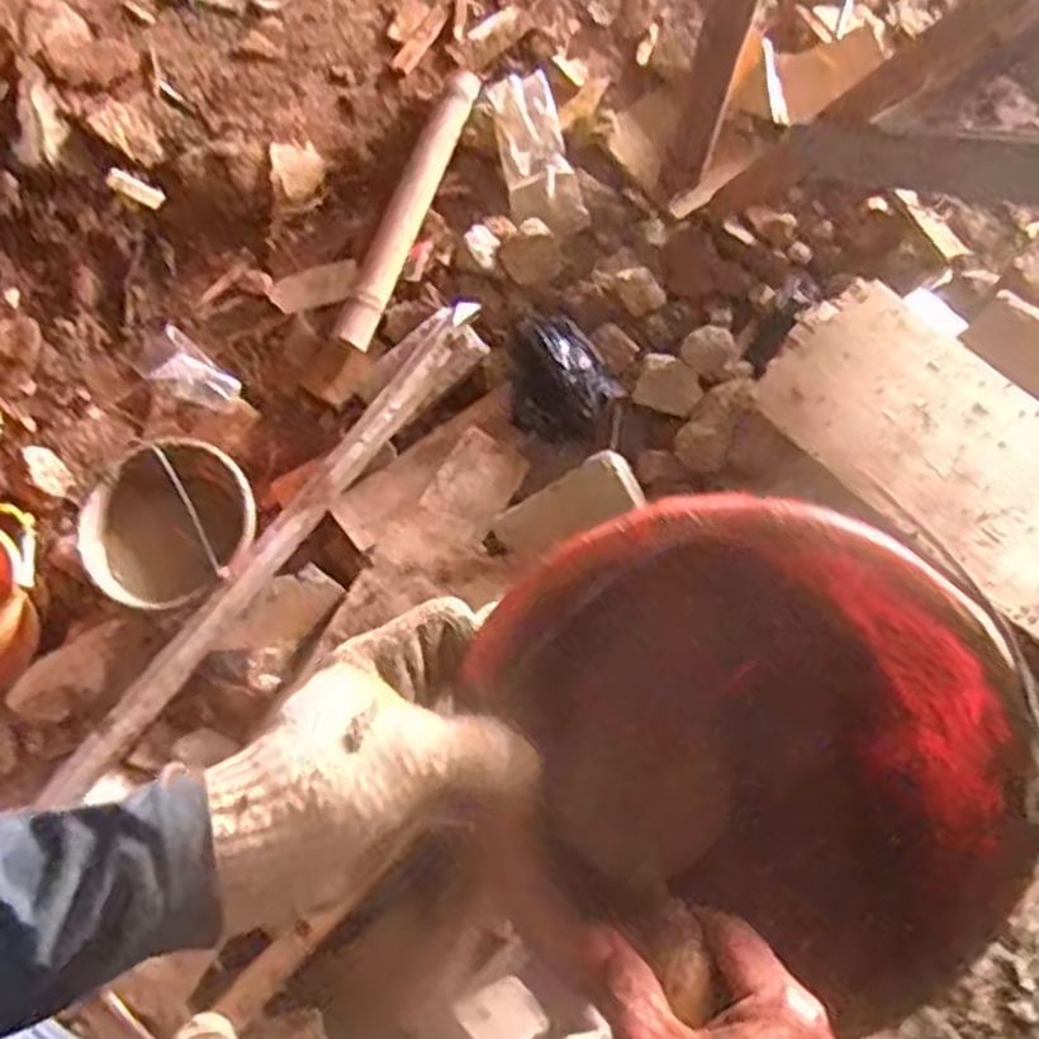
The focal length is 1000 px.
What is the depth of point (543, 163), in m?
1.663
